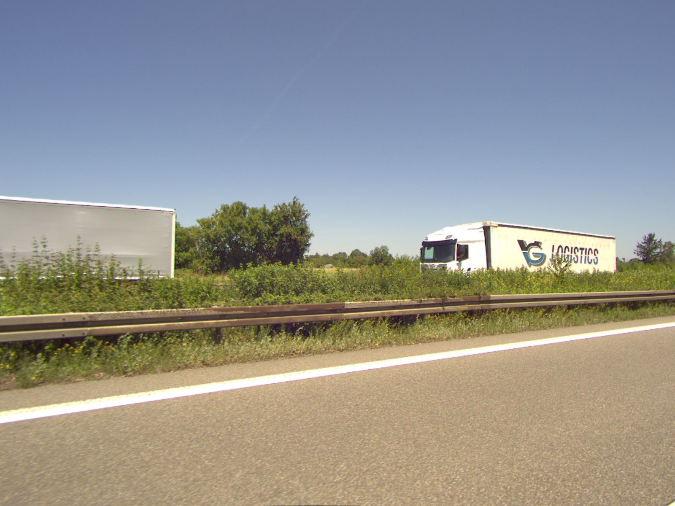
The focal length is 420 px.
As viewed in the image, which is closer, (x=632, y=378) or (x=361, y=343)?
(x=632, y=378)

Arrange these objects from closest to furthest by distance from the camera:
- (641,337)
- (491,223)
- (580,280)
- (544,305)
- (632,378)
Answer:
(632,378) → (641,337) → (544,305) → (580,280) → (491,223)

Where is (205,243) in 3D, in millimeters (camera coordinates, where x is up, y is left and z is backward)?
(413, 5961, -18396)

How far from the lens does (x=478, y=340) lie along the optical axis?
762 centimetres

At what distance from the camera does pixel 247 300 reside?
7.46 metres

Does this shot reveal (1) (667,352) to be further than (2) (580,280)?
No

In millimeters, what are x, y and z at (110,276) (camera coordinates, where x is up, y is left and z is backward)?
(-373, 3722, -6602)

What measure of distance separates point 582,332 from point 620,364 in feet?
9.24

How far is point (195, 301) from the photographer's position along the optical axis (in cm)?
681

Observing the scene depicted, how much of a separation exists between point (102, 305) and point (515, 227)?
2334cm

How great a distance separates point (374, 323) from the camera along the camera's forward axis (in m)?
7.67

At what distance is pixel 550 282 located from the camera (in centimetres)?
1177

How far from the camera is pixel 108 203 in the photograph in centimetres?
1625

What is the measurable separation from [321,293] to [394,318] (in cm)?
235

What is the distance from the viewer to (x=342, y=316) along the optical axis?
7.36 metres

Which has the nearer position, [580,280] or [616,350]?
[616,350]

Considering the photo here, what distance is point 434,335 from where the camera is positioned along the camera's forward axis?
800 cm

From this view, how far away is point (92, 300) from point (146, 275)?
0.95 m

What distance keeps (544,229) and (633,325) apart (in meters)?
17.2

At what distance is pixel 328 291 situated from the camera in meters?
8.58

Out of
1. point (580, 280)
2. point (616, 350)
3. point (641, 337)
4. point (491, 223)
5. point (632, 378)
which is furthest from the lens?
point (491, 223)

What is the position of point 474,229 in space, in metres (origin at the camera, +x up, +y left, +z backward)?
(1.21, -7.36, -22.84)

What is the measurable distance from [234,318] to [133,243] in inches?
495
